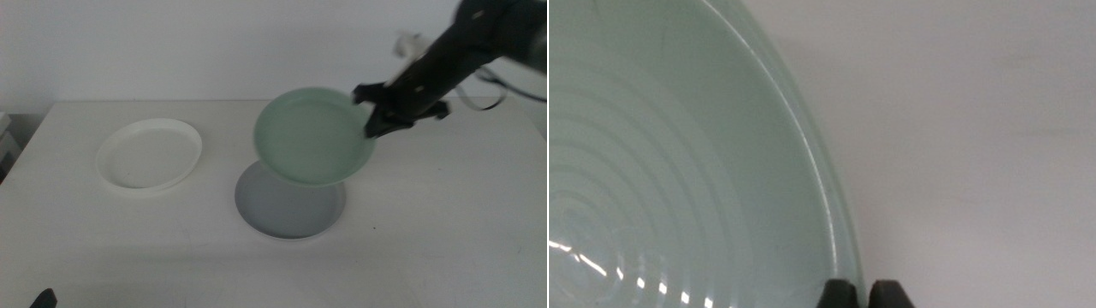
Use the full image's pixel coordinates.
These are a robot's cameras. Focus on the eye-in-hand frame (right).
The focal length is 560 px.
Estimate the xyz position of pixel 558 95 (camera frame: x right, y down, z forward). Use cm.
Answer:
(-6.3, -1.4, 13.5)

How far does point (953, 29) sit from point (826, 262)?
0.104 metres

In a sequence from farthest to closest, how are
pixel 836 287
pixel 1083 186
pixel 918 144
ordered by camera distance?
pixel 918 144 → pixel 1083 186 → pixel 836 287

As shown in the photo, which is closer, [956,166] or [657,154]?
[657,154]

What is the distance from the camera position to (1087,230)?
20.1cm

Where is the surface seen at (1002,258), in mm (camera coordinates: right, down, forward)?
(68, 40, 211)

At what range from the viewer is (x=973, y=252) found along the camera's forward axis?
0.707 ft

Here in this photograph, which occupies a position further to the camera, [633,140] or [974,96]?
[974,96]

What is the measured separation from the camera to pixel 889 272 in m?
0.228

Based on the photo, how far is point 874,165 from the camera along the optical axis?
0.749ft

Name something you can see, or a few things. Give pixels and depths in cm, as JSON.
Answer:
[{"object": "green bowl", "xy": [596, 197], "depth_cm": 13.8}]

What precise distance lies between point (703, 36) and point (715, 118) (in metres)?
0.019

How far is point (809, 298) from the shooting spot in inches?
5.13

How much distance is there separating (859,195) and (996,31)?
8.3 centimetres

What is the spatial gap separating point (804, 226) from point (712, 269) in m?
0.024

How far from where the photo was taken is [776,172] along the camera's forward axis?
0.420 ft

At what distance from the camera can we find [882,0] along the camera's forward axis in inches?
8.89

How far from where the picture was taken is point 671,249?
5.25 inches
